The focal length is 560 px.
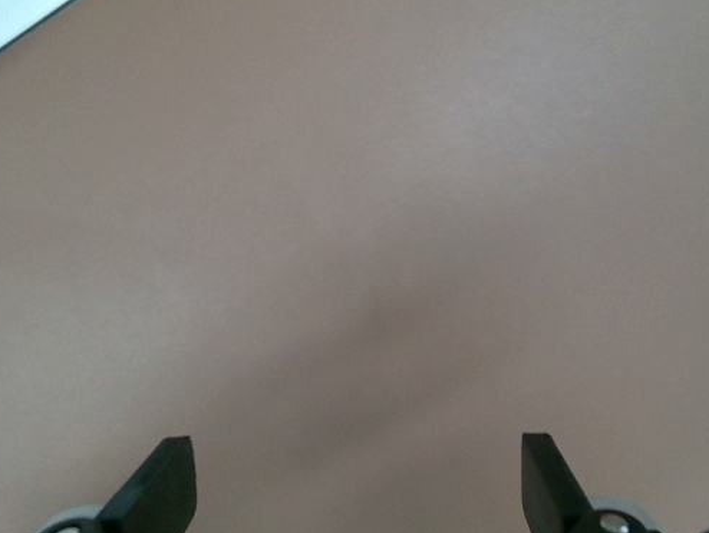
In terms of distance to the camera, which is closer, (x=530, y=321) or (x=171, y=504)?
(x=171, y=504)

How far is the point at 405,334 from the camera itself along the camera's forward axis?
20.05 inches

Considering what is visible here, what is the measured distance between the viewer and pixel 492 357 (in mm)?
498

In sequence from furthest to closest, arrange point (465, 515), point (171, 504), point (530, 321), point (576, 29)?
point (465, 515) → point (530, 321) → point (576, 29) → point (171, 504)

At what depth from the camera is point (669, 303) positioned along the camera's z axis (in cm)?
46.1

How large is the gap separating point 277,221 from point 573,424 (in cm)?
32.6

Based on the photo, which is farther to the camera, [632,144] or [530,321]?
[530,321]

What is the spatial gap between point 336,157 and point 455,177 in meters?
0.11

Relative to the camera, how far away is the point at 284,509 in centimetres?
56.5

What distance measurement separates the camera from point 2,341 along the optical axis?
0.59m

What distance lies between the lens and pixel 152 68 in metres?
0.51

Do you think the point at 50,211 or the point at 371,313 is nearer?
the point at 371,313

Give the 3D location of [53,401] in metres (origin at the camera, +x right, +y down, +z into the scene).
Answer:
(-0.303, 0.136, 0.589)

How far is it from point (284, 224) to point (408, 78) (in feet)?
0.56

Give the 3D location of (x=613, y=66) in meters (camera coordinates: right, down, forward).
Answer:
(0.213, -0.164, 0.433)

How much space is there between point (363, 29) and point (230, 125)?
14.6 centimetres

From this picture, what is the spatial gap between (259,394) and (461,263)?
0.759ft

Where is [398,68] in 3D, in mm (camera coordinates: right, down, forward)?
(38, -169, 465)

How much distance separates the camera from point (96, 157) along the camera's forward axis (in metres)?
0.53

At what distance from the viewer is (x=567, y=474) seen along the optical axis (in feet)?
0.41

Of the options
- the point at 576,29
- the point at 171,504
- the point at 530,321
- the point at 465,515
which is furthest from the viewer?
the point at 465,515

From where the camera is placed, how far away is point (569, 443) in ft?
1.64

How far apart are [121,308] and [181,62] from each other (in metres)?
0.24
